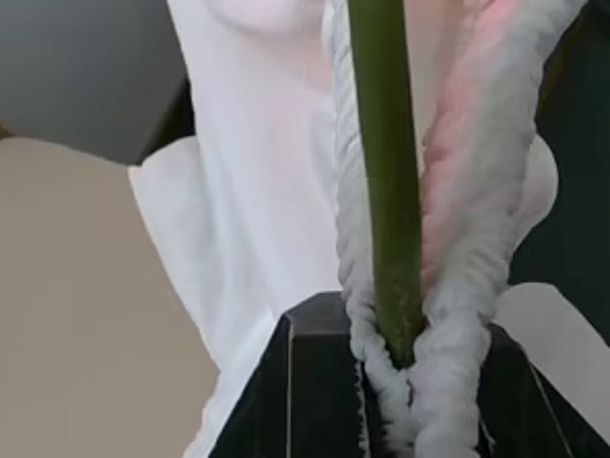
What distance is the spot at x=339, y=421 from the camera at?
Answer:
About 62 mm.
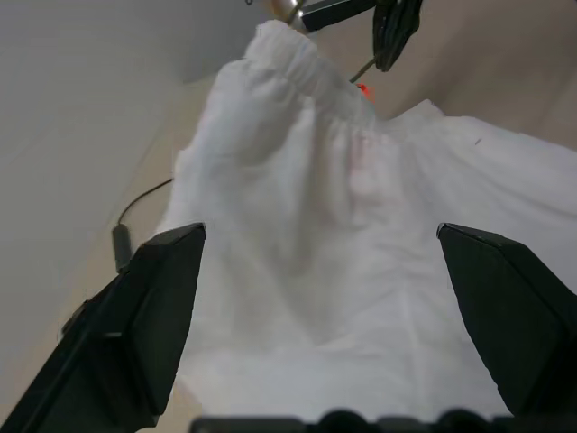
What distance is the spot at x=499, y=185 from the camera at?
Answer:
About 317 mm.
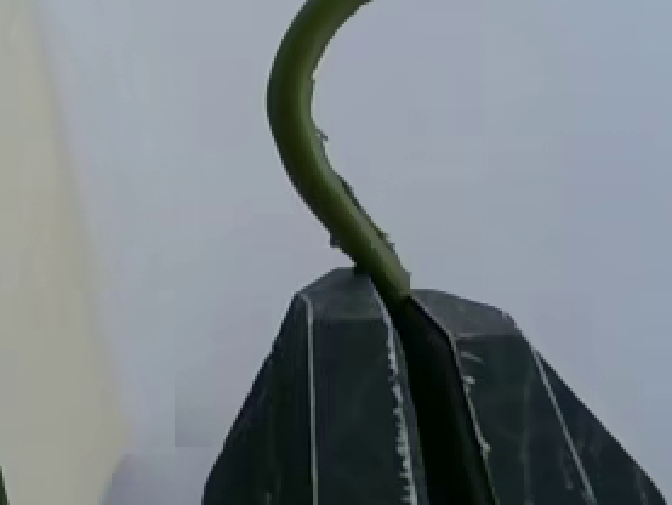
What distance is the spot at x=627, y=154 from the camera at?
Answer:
About 626 mm.
